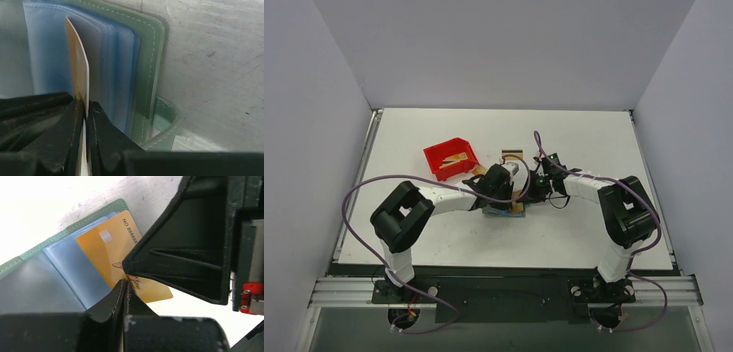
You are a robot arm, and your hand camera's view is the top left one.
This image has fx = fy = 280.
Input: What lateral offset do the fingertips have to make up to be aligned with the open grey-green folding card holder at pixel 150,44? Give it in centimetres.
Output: Best guess: 3.0 cm to the right.
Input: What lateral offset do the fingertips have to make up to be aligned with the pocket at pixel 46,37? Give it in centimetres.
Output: Best guess: 2.5 cm to the left.
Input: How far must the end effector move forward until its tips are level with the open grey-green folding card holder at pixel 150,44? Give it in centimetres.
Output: 1.0 cm forward.
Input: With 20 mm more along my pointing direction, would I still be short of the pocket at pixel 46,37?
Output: yes
